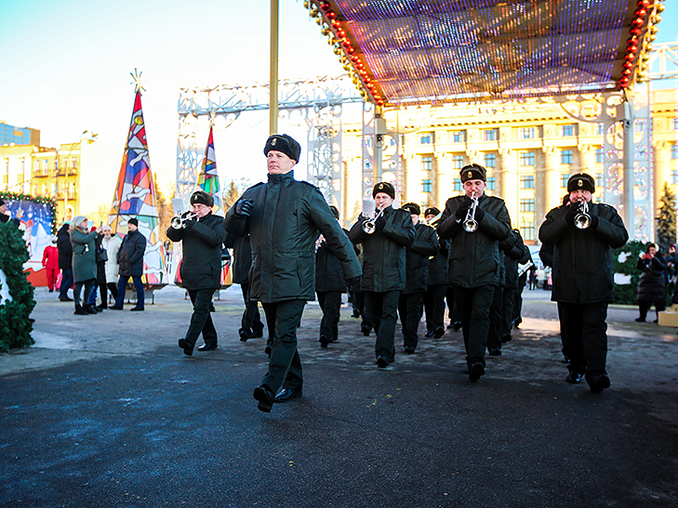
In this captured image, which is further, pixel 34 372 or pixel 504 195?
pixel 504 195

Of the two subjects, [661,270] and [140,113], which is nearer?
[661,270]

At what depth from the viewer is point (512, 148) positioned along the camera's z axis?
64.1m

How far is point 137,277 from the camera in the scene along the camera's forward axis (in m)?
13.3

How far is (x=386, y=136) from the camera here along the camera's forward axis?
15.6 m

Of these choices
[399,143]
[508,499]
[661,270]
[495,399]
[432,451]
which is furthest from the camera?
[399,143]

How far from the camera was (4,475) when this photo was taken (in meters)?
3.11

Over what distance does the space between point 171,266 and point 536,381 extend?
1337 centimetres

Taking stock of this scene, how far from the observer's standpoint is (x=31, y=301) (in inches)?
298

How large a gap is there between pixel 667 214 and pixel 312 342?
58755 millimetres

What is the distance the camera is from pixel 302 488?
2.92 m

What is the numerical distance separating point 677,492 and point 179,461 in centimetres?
254

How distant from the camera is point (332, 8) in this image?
11255mm

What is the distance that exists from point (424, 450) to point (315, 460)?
653mm

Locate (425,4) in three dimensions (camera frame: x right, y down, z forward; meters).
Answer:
(1.52, -4.40, 10.63)

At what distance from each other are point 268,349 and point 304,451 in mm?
3546

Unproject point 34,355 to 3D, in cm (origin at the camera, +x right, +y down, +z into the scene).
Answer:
(-345, 115, 695)

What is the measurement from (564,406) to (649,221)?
1279cm

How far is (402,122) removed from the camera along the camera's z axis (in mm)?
16437

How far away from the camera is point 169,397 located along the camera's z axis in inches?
191

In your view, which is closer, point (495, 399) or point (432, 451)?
point (432, 451)

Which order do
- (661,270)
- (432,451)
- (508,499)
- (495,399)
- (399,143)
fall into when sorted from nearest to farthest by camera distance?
(508,499), (432,451), (495,399), (661,270), (399,143)

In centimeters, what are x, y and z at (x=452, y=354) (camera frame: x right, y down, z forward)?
(141, 124, 748)
